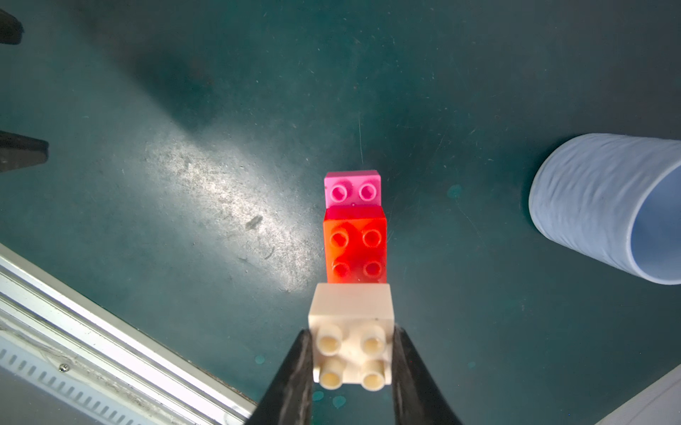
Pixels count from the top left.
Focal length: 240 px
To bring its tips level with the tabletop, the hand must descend 6.2 inches.
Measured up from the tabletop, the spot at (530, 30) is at 0.0 inches.
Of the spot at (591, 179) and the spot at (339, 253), the spot at (339, 253) is higher.
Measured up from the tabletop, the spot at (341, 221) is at 4.6 inches.
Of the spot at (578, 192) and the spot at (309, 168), the spot at (309, 168) is lower.
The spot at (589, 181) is 1.9 inches above the tabletop.
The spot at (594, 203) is 2.3 inches above the tabletop.
